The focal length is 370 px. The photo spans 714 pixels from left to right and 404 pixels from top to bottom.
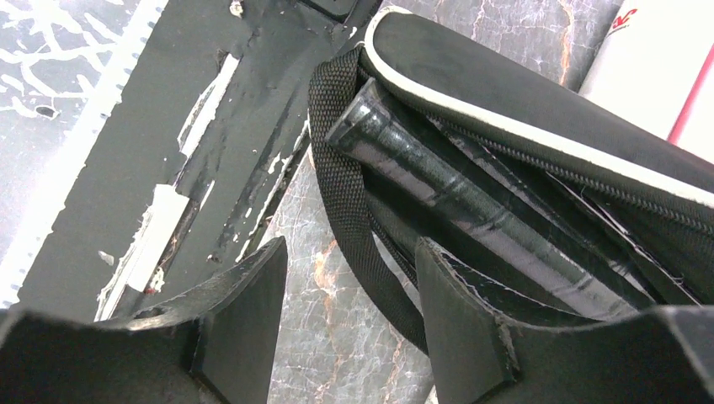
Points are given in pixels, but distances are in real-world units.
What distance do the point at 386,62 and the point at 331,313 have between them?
0.632 ft

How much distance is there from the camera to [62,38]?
8.66 inches

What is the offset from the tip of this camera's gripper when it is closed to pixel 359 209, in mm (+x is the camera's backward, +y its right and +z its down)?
(-15, 3, -14)

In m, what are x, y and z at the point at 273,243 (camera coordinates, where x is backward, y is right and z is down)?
(-0.133, -0.030, 0.015)

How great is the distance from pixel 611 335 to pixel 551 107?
0.117m

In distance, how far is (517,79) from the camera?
5.72 inches

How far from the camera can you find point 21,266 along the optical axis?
224 millimetres

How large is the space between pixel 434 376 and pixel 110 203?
0.734 ft

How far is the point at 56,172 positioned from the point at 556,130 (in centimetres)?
27.4

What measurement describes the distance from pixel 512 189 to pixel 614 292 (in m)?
0.068

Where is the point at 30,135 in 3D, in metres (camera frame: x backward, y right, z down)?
(-0.220, -0.198, -0.042)

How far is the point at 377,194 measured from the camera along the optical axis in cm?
16.6

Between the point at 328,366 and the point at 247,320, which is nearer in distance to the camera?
the point at 247,320

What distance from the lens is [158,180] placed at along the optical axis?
0.237 meters

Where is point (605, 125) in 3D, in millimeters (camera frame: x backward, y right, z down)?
(-134, 93, -29)

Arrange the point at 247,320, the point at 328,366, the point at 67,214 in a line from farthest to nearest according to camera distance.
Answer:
1. the point at 328,366
2. the point at 67,214
3. the point at 247,320

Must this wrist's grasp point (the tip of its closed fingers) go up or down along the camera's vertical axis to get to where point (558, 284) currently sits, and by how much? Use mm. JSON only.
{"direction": "down", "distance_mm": 20}

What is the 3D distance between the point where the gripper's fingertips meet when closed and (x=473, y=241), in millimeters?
55

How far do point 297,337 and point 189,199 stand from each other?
0.411ft

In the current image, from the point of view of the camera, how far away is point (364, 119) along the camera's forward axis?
0.448ft

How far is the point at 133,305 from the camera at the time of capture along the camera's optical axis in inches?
9.52

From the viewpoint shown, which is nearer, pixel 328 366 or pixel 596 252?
pixel 596 252

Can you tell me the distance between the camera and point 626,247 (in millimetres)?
176

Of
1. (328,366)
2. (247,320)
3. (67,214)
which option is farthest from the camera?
(328,366)

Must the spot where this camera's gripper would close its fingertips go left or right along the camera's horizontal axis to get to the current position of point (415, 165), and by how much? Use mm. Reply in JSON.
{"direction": "right", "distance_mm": 25}

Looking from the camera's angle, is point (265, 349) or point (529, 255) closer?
point (265, 349)

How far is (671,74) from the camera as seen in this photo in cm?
25.5
